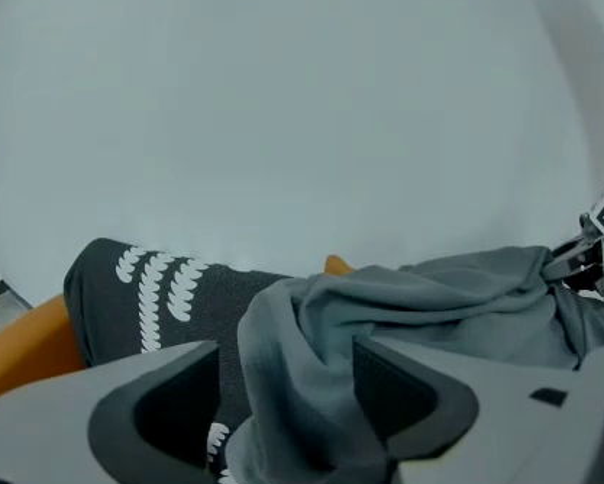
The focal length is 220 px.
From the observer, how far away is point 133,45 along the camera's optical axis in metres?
0.269

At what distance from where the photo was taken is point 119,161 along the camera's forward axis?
33.3 cm

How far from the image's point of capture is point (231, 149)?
31.9 cm

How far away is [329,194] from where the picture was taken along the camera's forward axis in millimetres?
323

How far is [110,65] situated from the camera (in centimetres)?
28.5

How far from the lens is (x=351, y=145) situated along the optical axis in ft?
1.012

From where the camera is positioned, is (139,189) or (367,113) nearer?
(367,113)

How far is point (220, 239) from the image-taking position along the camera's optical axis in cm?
35.3

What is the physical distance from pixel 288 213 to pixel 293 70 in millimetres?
233

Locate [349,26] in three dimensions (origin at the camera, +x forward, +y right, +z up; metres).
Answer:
(0.256, 0.084, 0.342)

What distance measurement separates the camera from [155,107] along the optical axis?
1.006 feet

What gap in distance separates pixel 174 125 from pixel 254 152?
0.523 ft

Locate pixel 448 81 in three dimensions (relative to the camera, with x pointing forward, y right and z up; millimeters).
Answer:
(274, 248, 259)

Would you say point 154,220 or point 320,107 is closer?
point 320,107

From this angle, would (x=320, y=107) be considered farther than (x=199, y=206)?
No

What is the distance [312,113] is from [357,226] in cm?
18.7

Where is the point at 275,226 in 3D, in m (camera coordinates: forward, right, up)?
(0.340, -0.041, 0.024)

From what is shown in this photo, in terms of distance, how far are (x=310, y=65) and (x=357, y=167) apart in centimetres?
18.0

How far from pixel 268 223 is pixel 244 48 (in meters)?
0.303

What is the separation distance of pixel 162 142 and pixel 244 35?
23.6 cm

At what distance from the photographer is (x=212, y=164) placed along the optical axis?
0.326m
